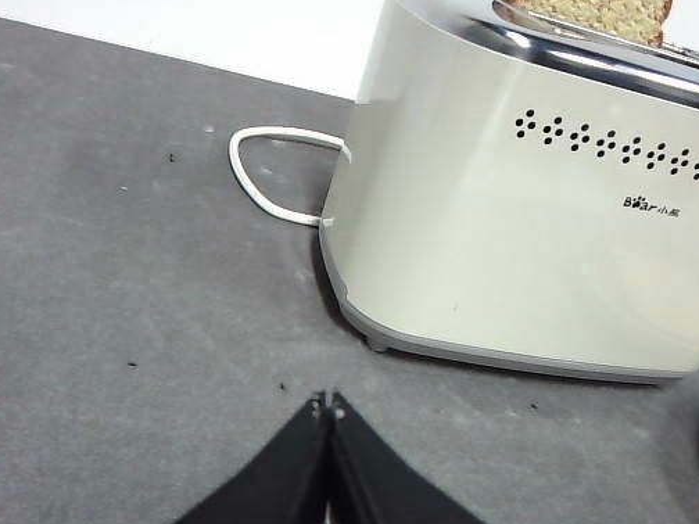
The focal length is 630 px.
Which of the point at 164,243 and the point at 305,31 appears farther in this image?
the point at 305,31

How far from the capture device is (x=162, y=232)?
1.318 ft

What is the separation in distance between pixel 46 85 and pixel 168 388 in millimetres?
385

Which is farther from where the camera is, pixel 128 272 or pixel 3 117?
pixel 3 117

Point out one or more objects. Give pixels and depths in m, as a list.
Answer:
- toaster (538, 216): 0.308 m

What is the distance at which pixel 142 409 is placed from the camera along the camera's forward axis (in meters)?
0.274

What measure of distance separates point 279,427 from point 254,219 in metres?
0.199

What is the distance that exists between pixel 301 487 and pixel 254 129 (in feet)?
1.722

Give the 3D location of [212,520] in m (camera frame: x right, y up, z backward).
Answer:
(-0.018, -0.034, -0.080)

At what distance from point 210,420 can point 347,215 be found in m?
0.140

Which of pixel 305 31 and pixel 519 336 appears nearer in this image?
pixel 519 336

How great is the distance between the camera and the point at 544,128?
0.284m

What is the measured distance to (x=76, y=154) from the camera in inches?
18.05

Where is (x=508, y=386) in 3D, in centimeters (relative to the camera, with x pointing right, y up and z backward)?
(9.2, -7.2, -36.7)

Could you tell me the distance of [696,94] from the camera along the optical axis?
0.939ft

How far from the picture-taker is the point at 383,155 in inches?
12.59

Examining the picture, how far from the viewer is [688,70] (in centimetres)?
30.6

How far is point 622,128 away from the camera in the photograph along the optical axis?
0.947ft
